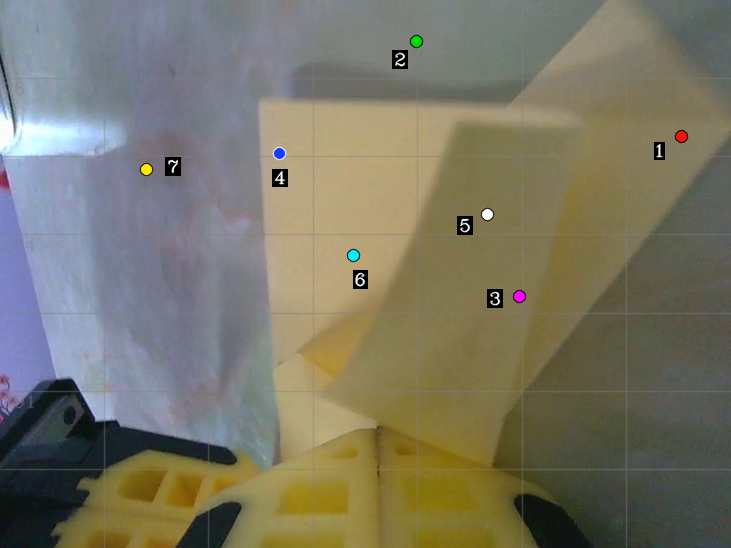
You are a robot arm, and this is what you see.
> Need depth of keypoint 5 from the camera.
6.4cm
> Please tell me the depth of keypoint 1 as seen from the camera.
4.8cm
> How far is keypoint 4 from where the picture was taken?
9.9cm
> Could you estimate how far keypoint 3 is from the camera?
6.4cm
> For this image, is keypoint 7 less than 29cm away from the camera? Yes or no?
Yes
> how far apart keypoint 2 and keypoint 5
3.0cm
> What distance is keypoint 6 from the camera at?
8.7cm
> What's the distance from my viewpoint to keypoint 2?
7.0cm
